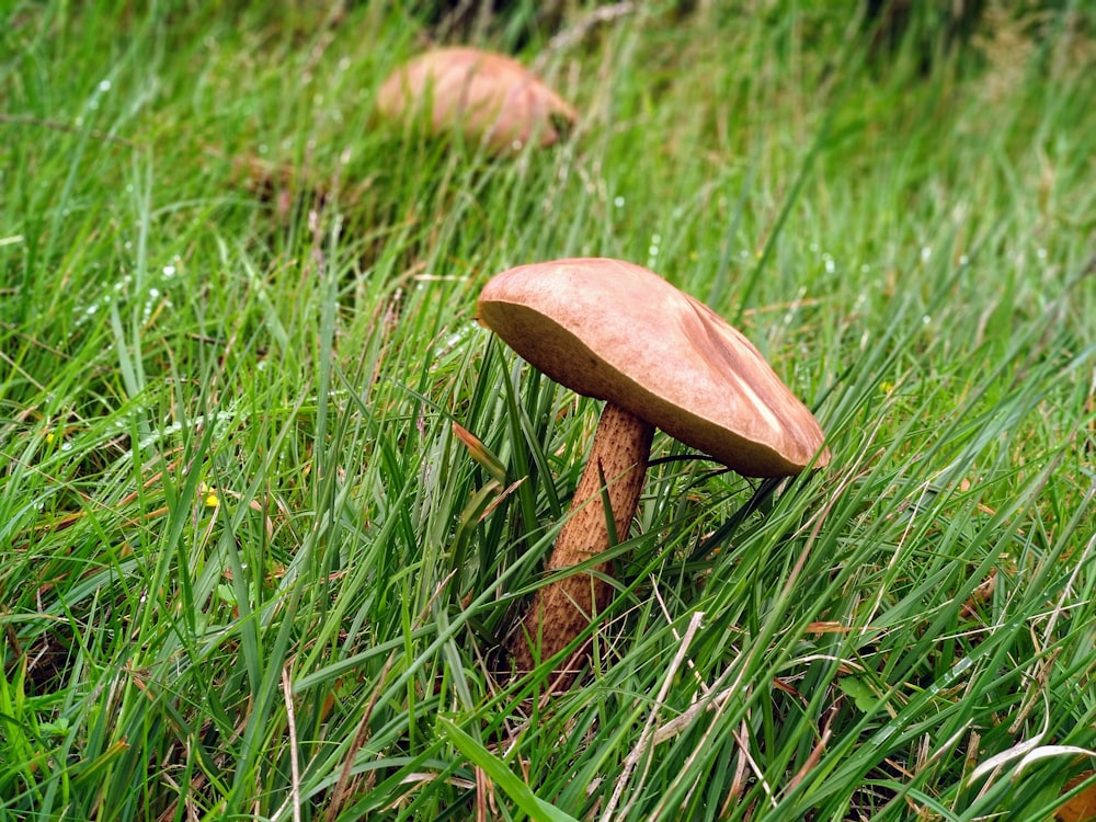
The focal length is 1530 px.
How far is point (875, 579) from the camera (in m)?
0.520
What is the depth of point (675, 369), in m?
0.439
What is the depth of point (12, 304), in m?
0.626
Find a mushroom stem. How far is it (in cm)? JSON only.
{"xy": [588, 538], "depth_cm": 50.5}
